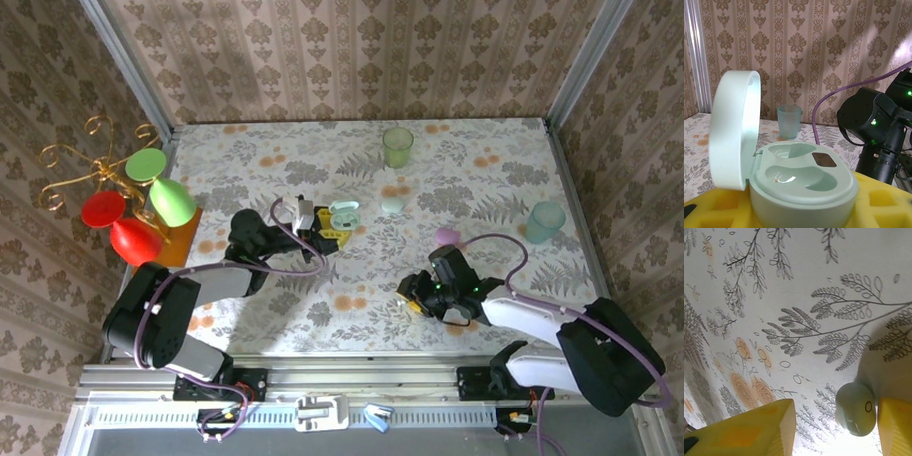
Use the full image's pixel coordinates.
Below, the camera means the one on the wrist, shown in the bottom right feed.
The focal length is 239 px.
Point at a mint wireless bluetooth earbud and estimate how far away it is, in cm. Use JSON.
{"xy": [855, 409], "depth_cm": 9.0}
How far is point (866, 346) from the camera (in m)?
0.090
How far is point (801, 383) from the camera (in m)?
0.133
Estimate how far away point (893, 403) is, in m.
0.083
